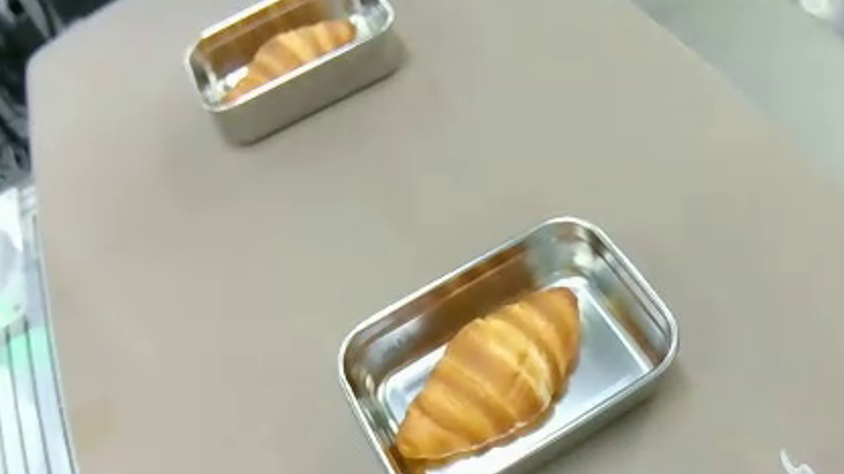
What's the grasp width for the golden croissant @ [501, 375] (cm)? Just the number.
7.0

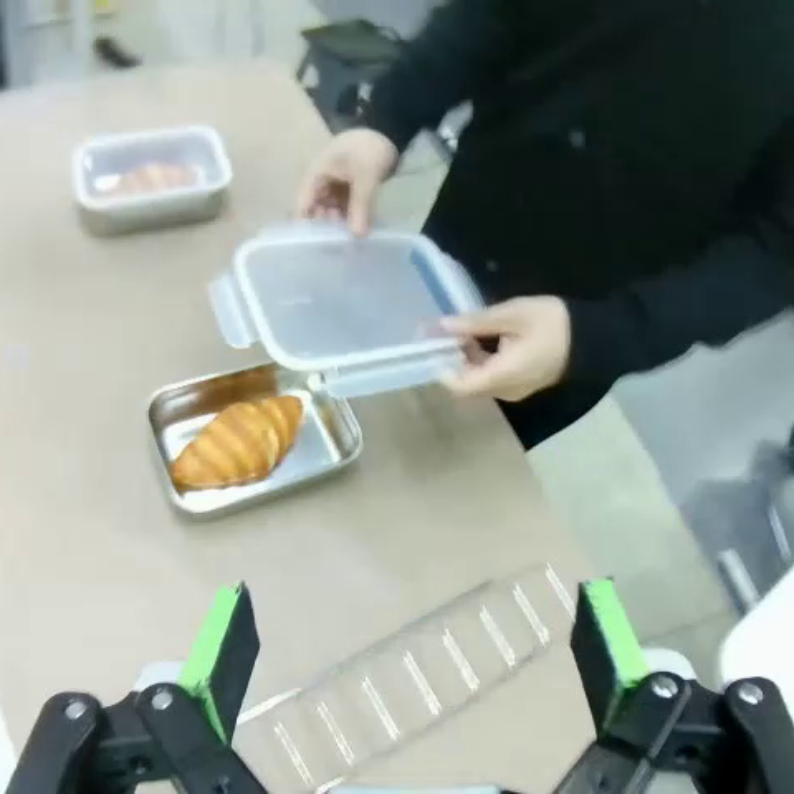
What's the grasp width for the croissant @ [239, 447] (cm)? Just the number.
7.4

